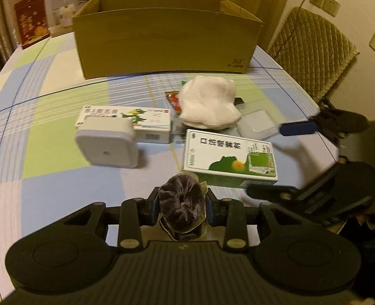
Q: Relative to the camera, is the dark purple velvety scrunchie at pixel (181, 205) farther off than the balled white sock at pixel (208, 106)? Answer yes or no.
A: no
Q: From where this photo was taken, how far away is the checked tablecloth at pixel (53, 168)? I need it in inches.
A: 7.5in
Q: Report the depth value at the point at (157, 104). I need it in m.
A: 0.276m
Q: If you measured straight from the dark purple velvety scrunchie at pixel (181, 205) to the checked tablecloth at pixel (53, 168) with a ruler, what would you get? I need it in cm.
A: 18.2cm
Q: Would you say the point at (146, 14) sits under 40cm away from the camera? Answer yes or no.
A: yes
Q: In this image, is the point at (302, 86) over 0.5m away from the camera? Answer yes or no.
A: yes
